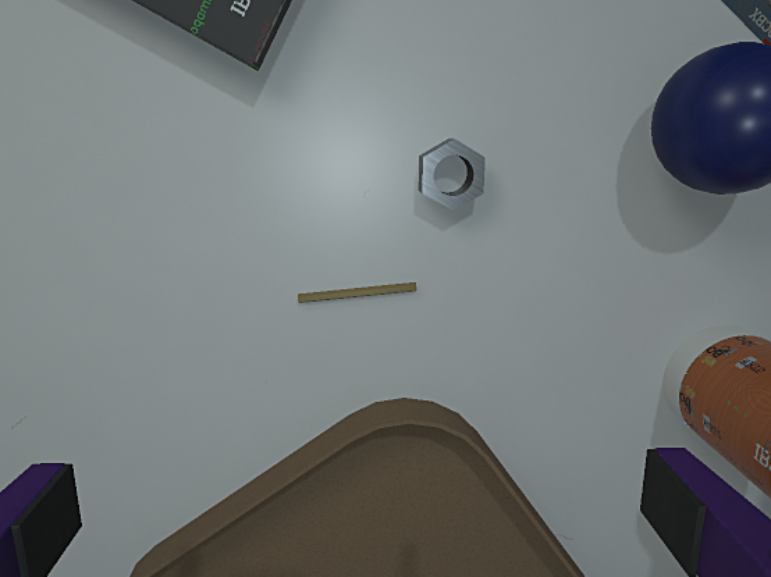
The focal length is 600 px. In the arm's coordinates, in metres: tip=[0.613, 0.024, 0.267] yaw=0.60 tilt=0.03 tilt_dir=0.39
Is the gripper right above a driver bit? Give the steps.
Driver bit: pixel (356, 292)
Where the gripper would land: (350, 256)
Gap right in the image ≈ 0.003 m
Gap up in the image ≈ -0.015 m
Image right, in the arm's axes = (cos(yaw), sin(yaw)) = (cos(0.60), sin(0.60)) = (0.825, 0.565)
Image up, in the arm's axes = (-sin(yaw), cos(yaw)) = (-0.565, 0.825)
Move = gap right × image right + gap up × image up = 0.003 × (0.825, 0.565) + (-0.015) × (-0.565, 0.825) = (0.011, -0.011) m
Goal = tip + move = (0.613, 0.024) + (0.011, -0.011) = (0.624, 0.013) m
Distance to move = √(0.011² + (-0.011)²) = 0.016 m
Lined up (within 0.02 m)? 0.016 < 0.02, so yes
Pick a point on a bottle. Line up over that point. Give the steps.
Bottle: pixel (756, 413)
Where the gripper would land: (350, 256)
Gap right in the image ≈ 0.154 m
Gap up in the image ≈ -0.052 m
Image right, in the arm's axes = (cos(yaw), sin(yaw)) = (cos(0.60), sin(0.60)) = (0.825, 0.565)
Image up, in the arm's axes = (-sin(yaw), cos(yaw)) = (-0.565, 0.825)
Move = gap right × image right + gap up × image up = 0.154 × (0.825, 0.565) + (-0.052) × (-0.565, 0.825) = (0.156, 0.044) m
Goal = tip + move = (0.613, 0.024) + (0.156, 0.044) = (0.769, 0.068) m
Distance to move = √(0.156² + 0.044²) = 0.162 m
Already lined up (within 0.02 m)? 0.162 ≥ 0.02, so no
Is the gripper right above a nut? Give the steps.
Nut: pixel (471, 180)
Where the gripper would land: (350, 256)
Gap right in the image ≈ 0.051 m
Gap up in the image ≈ 0.034 m
Image right, in the arm's axes = (cos(yaw), sin(yaw)) = (cos(0.60), sin(0.60)) = (0.825, 0.565)
Image up, in the arm's axes = (-sin(yaw), cos(yaw)) = (-0.565, 0.825)
Move = gap right × image right + gap up × image up = 0.051 × (0.825, 0.565) + 0.034 × (-0.565, 0.825) = (0.023, 0.057) m
Goal = tip + move = (0.613, 0.024) + (0.023, 0.057) = (0.636, 0.081) m
Distance to move = √(0.023² + 0.057²) = 0.061 m
Lined up (within 0.02 m)? 0.061 ≥ 0.02, so no
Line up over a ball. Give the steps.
Ball: pixel (736, 117)
Where the gripper would land: (350, 256)
Gap right in the image ≈ 0.134 m
Gap up in the image ≈ 0.058 m
Image right, in the arm's axes = (cos(yaw), sin(yaw)) = (cos(0.60), sin(0.60)) = (0.825, 0.565)
Image up, in the arm's axes = (-sin(yaw), cos(yaw)) = (-0.565, 0.825)
Move = gap right × image right + gap up × image up = 0.134 × (0.825, 0.565) + 0.058 × (-0.565, 0.825) = (0.078, 0.124) m
Goal = tip + move = (0.613, 0.024) + (0.078, 0.124) = (0.691, 0.148) m
Distance to move = √(0.078² + 0.124²) = 0.146 m
Already lined up (within 0.02 m)? 0.146 ≥ 0.02, so no
